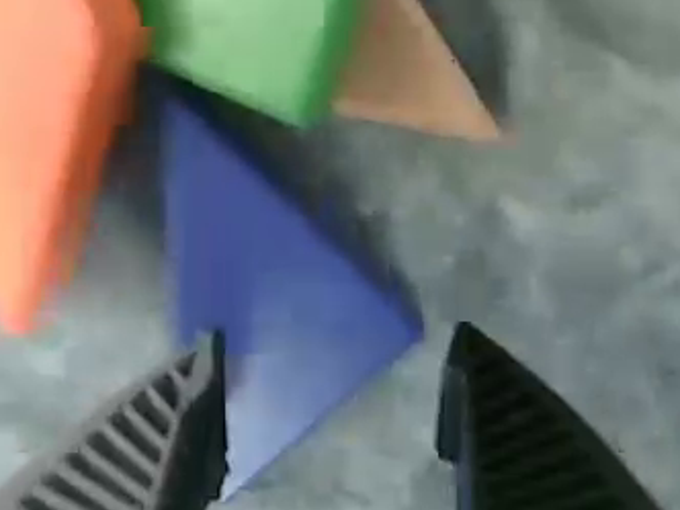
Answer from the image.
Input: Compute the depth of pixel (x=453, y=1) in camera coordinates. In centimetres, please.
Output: 11.7 cm
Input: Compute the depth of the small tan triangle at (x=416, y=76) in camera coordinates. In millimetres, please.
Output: 111 mm
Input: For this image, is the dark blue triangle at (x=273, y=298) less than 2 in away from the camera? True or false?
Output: false
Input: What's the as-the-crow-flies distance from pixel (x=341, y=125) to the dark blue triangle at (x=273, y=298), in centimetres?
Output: 2.4 cm
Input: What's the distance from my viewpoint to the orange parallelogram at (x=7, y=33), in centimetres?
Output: 10.2 cm
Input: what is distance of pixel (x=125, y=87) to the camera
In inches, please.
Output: 4.3 in
